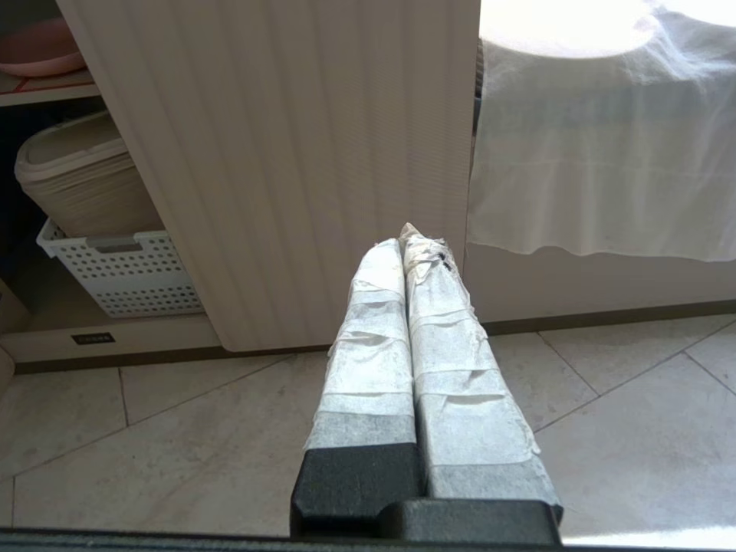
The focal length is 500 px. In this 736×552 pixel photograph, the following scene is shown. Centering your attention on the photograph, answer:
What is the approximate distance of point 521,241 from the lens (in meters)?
0.70

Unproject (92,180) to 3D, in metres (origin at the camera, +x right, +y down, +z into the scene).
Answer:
(-0.412, -0.142, 0.724)

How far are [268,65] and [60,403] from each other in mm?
735

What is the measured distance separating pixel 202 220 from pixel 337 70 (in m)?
0.28

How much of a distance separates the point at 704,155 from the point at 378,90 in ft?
1.40

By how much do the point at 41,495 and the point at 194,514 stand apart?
0.26m

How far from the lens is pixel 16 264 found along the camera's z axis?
1012mm

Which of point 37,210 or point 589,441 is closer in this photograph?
point 589,441

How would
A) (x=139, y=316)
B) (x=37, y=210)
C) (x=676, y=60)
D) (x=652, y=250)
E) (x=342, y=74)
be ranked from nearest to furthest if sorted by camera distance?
(x=342, y=74), (x=676, y=60), (x=652, y=250), (x=139, y=316), (x=37, y=210)

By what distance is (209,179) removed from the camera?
0.62 meters

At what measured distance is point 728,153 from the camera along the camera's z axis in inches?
24.53

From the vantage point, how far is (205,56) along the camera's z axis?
0.51 m

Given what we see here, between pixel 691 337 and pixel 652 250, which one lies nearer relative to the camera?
pixel 652 250

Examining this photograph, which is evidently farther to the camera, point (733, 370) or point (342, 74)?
point (733, 370)

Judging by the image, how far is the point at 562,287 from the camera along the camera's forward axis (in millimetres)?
802

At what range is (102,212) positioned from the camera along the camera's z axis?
0.76m

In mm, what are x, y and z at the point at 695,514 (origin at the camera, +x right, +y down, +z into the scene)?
(443, 322, 657)

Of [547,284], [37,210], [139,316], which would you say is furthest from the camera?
[37,210]

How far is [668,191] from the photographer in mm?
658

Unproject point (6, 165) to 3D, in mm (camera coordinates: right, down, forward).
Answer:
(-777, -236, 1034)

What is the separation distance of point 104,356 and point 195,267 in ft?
1.14

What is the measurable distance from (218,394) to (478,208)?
548 mm

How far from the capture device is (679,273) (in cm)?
79.1
